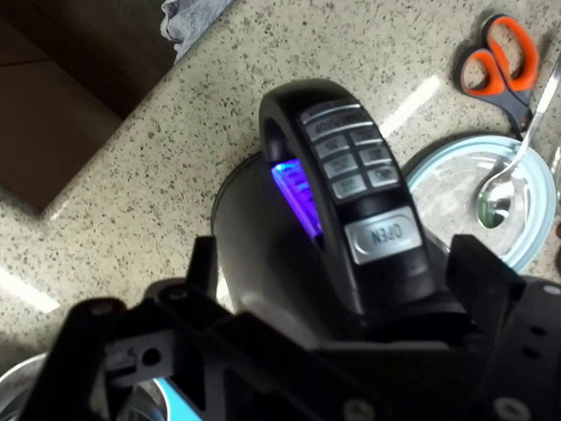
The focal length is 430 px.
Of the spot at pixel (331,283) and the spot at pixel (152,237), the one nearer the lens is the spot at pixel (331,283).
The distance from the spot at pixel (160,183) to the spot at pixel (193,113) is 7.0cm.
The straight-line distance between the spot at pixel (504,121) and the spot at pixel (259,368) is 43.7cm.
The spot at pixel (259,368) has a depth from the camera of 8.2cm.
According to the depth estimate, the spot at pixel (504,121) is 43.9cm from the camera.
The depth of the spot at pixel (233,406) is 10.0cm.
